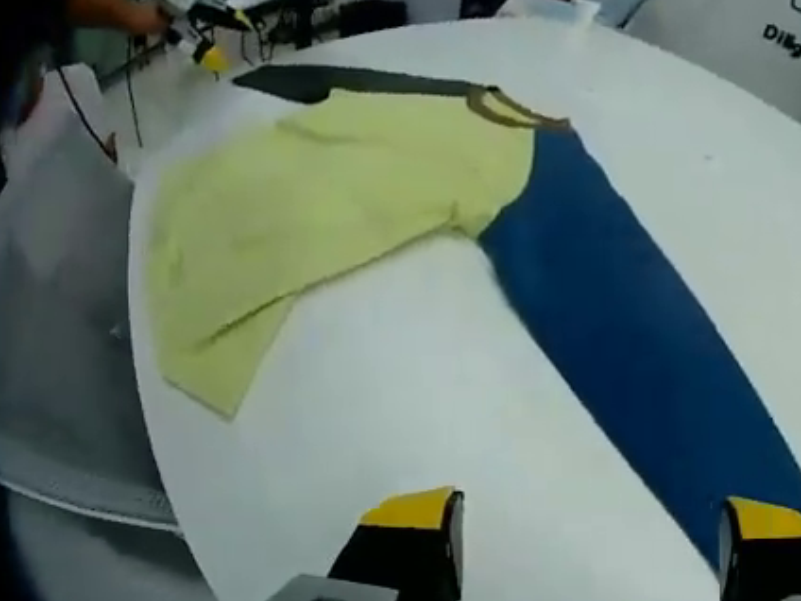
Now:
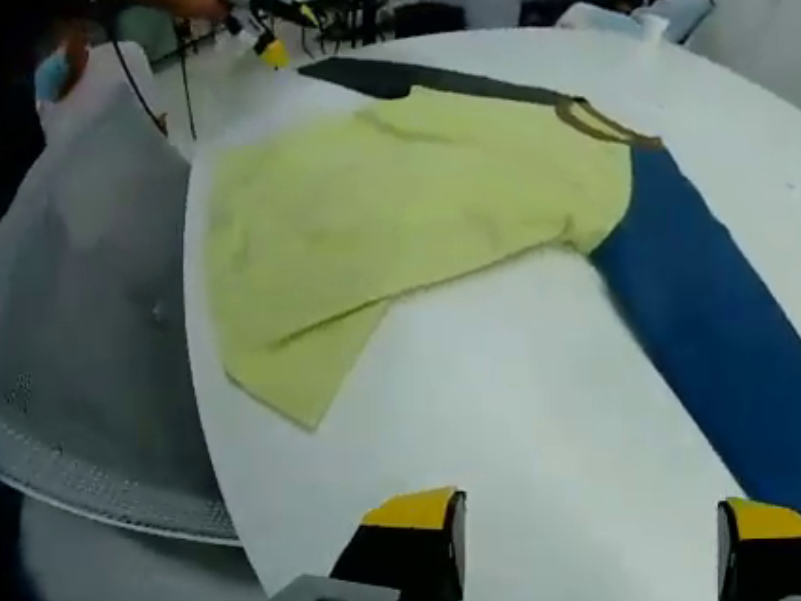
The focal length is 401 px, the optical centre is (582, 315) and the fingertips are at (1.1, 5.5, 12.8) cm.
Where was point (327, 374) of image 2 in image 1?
[243, 366]
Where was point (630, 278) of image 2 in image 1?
[516, 260]
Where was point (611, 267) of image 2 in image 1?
[498, 249]
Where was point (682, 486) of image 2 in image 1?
[595, 469]
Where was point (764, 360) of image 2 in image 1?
[658, 334]
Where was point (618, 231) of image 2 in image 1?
[507, 213]
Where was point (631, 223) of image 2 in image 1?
[523, 205]
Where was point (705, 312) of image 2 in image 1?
[594, 289]
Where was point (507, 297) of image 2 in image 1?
[398, 285]
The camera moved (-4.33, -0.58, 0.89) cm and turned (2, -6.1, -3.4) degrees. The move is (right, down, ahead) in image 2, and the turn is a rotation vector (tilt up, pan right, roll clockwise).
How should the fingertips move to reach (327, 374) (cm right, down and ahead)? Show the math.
In image 1: (243, 366)
Lens distortion: too large to triangulate
Depth by eye ≈ 17.2 cm
Right of the camera ≈ -12.9 cm
Down from the camera ≈ 3.0 cm
From the fingertips = (right, down, depth) − fingertips = (-12.9, 3.0, 17.2) − (1.1, 5.5, 12.8) = (-14.0, -2.5, 4.4) cm
Is that point where the fingertips would close? no
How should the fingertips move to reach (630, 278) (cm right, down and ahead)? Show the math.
In image 1: (516, 260)
Lens distortion: small
With the camera's turn undone = (516, 260) rotated by (-2, 6.1, 3.4) degrees = (562, 272)
Parallax in x = 562 − 630 = -68 px
Pixels from centre = 562 − 582 = -20 px
Depth = (focal length × move right − pixels from centre × move ahead) ÷ parallax = (401 × (-4.33) − (-20) × 0.89) ÷ (-68) = (-1736.33 − (-17.8)) ÷ (-68) = -1718.53 ÷ (-68) = 25.3 cm
Right of the camera = (x − centre x) × depth ÷ focal length = (630 − 582) × 25.3 ÷ 401 = 3.0 cm
Down from the camera = (y − centre y) × depth ÷ focal length = (278 − 315) × 25.3 ÷ 401 = -2.3 cm
From the fingertips = (right, down, depth) − fingertips = (3.0, -2.3, 25.3) − (1.1, 5.5, 12.8) = (1.9, -7.8, 12.5) cm
Is that point where the fingertips would close? no
